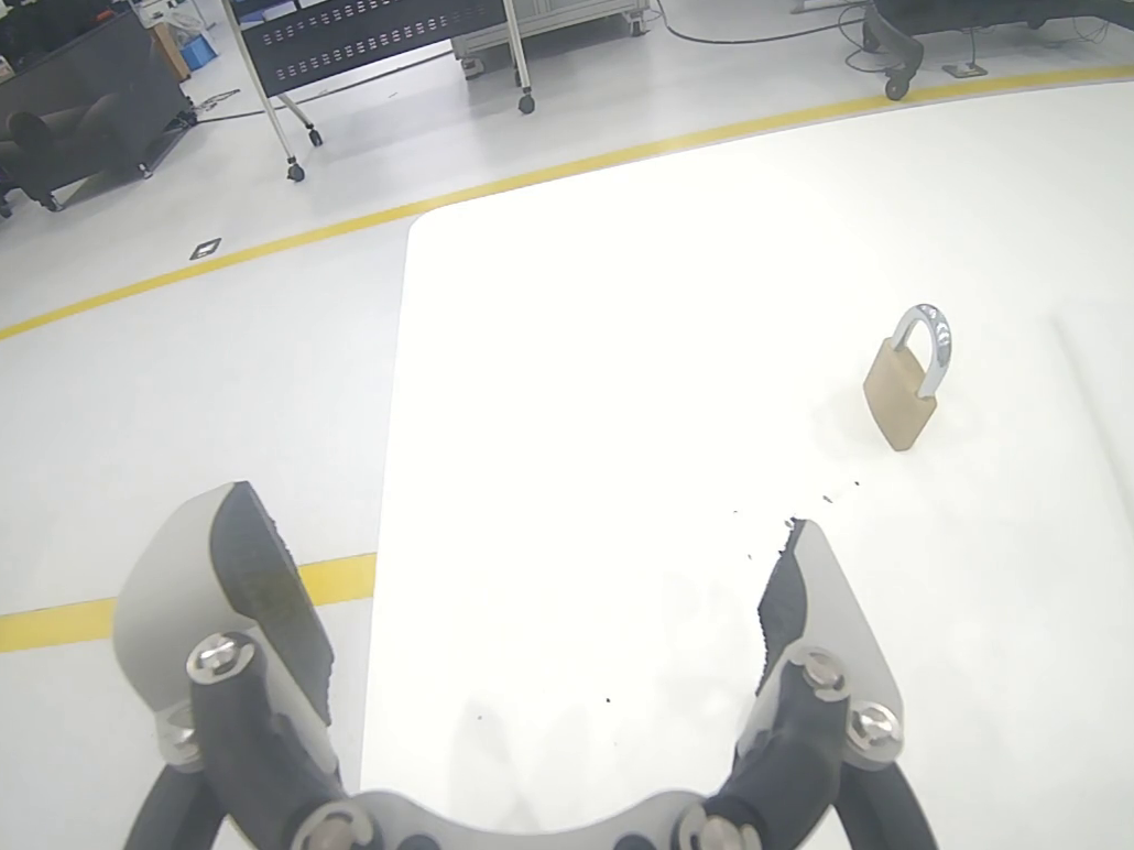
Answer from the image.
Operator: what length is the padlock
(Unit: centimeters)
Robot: 6.1
